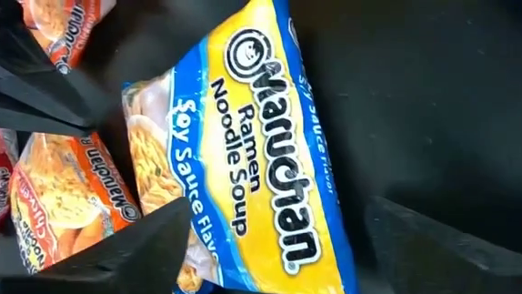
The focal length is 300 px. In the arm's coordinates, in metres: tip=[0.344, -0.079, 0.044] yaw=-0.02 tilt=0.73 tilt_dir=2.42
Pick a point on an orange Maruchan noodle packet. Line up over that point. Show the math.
Orange Maruchan noodle packet: pixel (74, 206)
Going straight down, the gripper lands at: (296, 213)
Error right in the picture ≈ -0.164 m
Error up in the picture ≈ -0.003 m
Picture right, in the arm's axes = (cos(yaw), sin(yaw)) = (cos(-0.02), sin(-0.02)) = (1.000, -0.020)
Picture up, in the arm's axes = (-sin(yaw), cos(yaw)) = (0.020, 1.000)
Move = error right × picture right + error up × picture up = -0.164 × (1.000, -0.020) + (-0.003) × (0.020, 1.000) = (-0.164, 0.000) m
New position = tip + move = (0.344, -0.079) + (-0.164, 0.000) = (0.180, -0.079) m
Distance to move = √((-0.164)² + 0.000²) = 0.164 m
Lined up already (within 0.02 m)? 0.164 ≥ 0.02, so no
